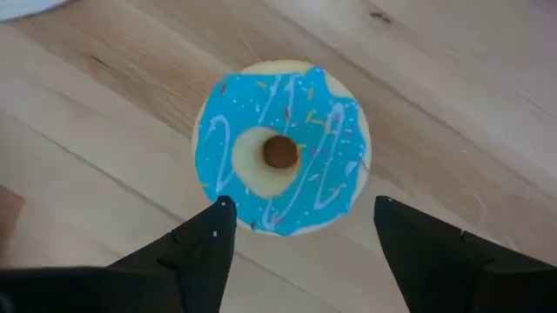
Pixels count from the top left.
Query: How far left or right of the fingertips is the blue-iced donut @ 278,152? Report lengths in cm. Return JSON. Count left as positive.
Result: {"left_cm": 1.0}
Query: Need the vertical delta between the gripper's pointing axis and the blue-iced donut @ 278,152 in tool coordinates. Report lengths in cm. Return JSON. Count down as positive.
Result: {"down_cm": -1.3}
